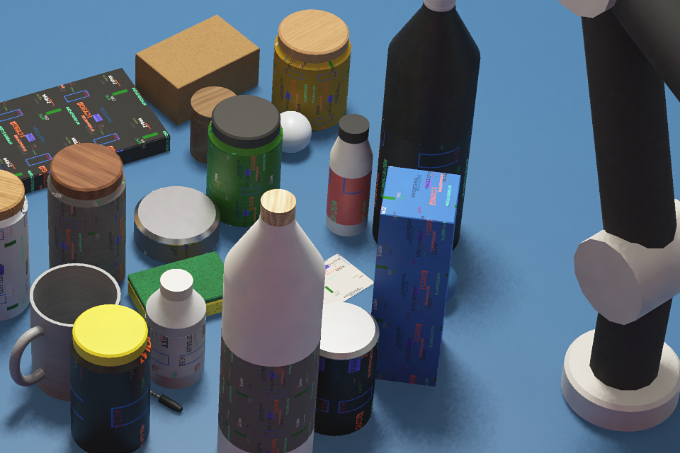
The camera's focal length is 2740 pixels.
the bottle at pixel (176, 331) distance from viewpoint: 252cm.
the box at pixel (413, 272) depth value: 250cm.
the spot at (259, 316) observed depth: 235cm.
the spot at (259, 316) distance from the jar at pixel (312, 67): 51cm.
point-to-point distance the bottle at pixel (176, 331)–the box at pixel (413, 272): 23cm.
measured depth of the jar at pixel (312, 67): 279cm.
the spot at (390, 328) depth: 255cm.
